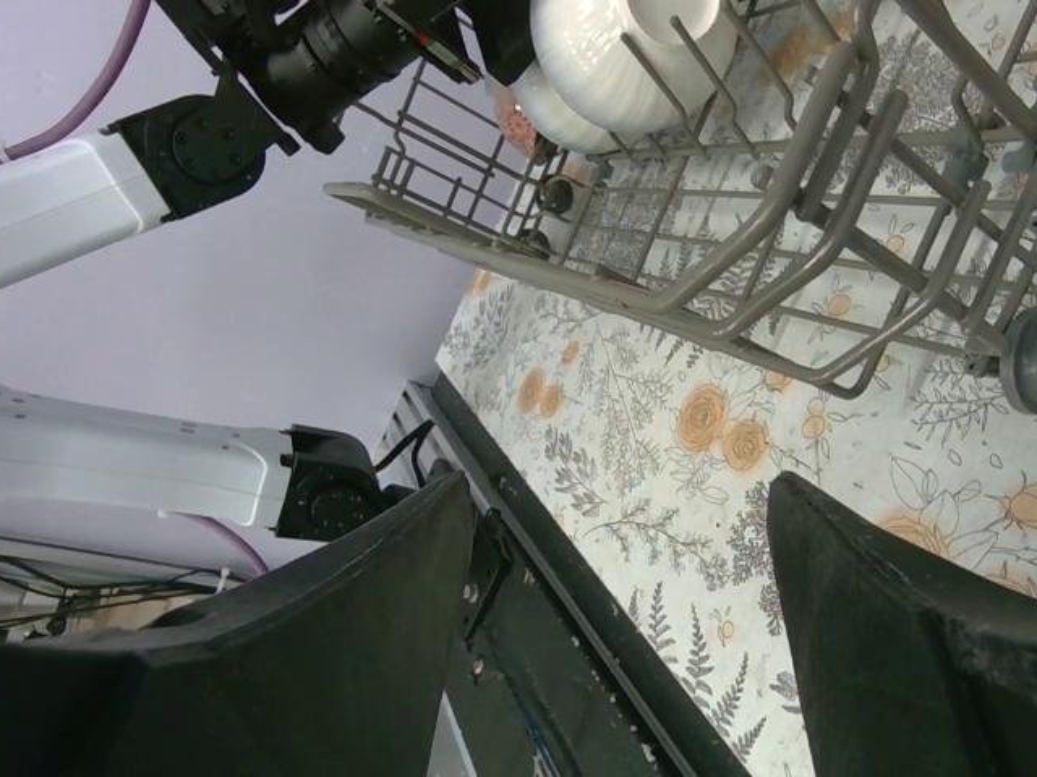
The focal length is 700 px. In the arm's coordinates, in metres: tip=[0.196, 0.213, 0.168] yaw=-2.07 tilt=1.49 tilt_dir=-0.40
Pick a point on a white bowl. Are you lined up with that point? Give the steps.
White bowl: at (603, 84)
Where the gripper would land if lowered straight down: (1004, 610)
Offset right in the image ≈ -0.074 m
Offset up in the image ≈ 0.273 m
Image right, in the arm's axes = (cos(yaw), sin(yaw)) = (cos(-2.07), sin(-2.07)) = (-0.479, -0.878)
Image up, in the arm's axes = (-sin(yaw), cos(yaw)) = (0.878, -0.479)
Move = offset right * image right + offset up * image up = -0.074 * (-0.479, -0.878) + 0.273 * (0.878, -0.479) = (0.275, -0.066) m
Goal = tip + move = (0.196, 0.213) + (0.275, -0.066) = (0.471, 0.147) m
Length of the move = sqrt(0.275^2 + (-0.066)^2) = 0.283 m
Lined up (within 0.02 m)? 0.283 >= 0.02, so no
